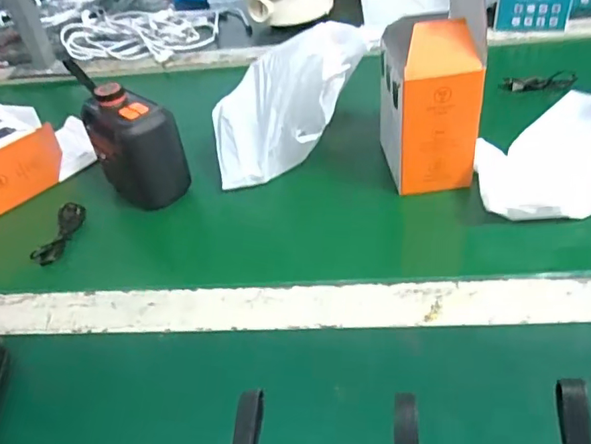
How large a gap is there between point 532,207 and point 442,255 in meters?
0.104

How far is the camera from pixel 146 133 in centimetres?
44.7

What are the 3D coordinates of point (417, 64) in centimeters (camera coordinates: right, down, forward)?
(9.0, -11.6, 38.7)

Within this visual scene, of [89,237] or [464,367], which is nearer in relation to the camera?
[464,367]

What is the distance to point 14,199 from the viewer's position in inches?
20.33

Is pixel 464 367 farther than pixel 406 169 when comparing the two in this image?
No

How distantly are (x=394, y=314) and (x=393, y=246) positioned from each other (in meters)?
0.168

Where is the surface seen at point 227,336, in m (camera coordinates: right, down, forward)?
(-0.047, 0.078, 0.362)

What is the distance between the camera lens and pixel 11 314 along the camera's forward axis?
398 mm

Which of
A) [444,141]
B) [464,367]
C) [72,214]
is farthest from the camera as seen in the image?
[72,214]

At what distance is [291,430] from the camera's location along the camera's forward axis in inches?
12.31

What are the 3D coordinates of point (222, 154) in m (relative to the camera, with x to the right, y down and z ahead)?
(-0.069, -0.063, 0.496)

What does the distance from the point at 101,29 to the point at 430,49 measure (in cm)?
59.4

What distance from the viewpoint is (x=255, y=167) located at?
48.2 cm

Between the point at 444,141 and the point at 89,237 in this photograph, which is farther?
the point at 89,237

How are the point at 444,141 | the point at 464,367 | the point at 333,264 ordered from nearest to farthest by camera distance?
the point at 464,367
the point at 444,141
the point at 333,264

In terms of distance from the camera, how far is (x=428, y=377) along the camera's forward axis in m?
0.327

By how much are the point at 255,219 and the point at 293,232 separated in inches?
1.66

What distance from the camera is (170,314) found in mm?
383

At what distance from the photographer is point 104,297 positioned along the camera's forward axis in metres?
0.404

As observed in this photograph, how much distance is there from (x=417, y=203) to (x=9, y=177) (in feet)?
1.267

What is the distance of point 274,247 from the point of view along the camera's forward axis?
566 millimetres

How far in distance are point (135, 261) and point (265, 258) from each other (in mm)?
135
